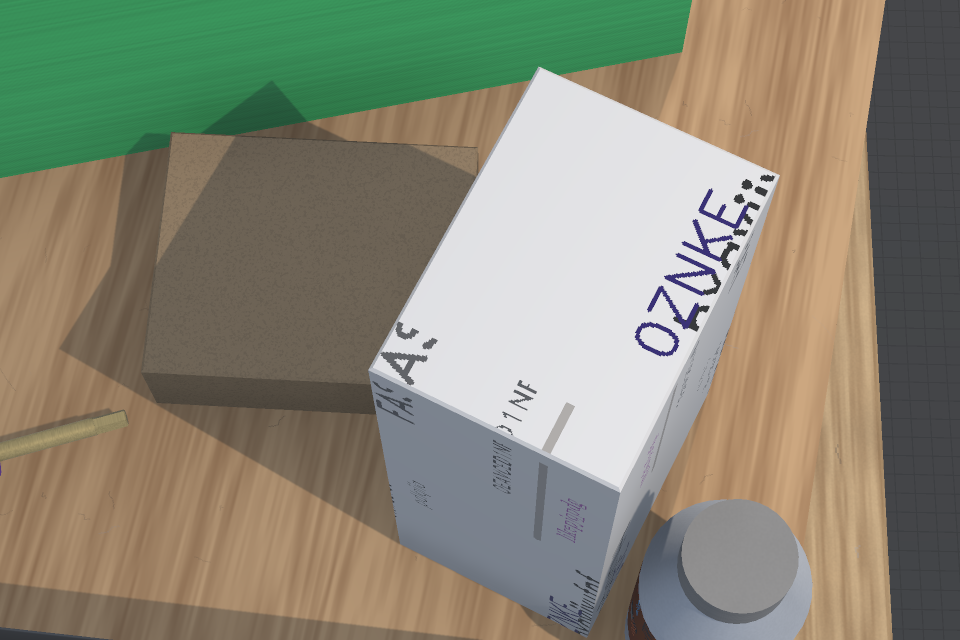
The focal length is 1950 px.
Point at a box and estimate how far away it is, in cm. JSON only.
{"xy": [563, 345], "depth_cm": 44.8}
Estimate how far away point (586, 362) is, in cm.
44.6
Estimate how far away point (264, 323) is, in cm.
59.5
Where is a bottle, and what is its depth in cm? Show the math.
Pixel: (721, 577)
Endpoints: (640, 569), (810, 569)
Size in pixels = 810 - 640 = 170 px
Actual size ~ 4.6 cm
Distance from the camera = focal length * actual size / size in pixels = 1950 * 4.6 / 170 = 52.8 cm
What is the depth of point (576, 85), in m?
0.471
